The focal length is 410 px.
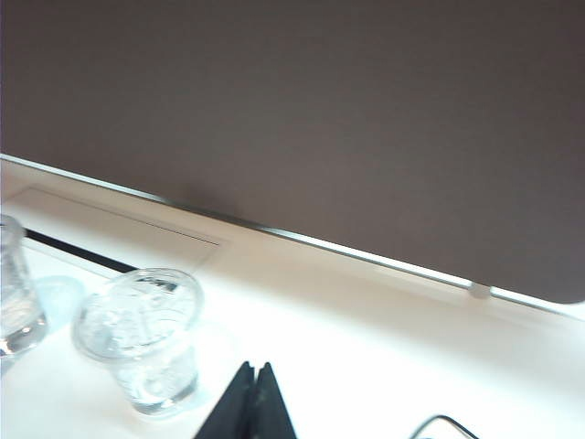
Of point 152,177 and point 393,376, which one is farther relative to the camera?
point 152,177

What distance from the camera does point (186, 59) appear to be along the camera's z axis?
45.4 cm

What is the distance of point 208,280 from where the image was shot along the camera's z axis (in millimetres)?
502

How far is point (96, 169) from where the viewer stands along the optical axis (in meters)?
0.652

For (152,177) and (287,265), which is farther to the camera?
(152,177)

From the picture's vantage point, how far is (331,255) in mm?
533

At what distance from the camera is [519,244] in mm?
405

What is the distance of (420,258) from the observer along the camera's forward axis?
469 mm

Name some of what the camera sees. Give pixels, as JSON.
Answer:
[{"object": "smaller clear cup", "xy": [142, 338]}]

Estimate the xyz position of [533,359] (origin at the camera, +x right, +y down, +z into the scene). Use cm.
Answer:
(22.5, 13.5, 39.9)

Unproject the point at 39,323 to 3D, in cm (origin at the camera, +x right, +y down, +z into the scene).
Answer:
(-27.9, 11.4, 45.2)

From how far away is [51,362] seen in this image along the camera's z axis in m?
0.411

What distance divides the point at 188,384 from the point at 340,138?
10.65 inches

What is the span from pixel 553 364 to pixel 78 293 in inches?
20.12

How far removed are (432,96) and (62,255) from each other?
0.489m

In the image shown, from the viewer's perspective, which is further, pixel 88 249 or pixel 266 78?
pixel 88 249

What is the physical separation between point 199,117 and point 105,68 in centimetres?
13.9

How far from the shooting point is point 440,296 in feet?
1.543
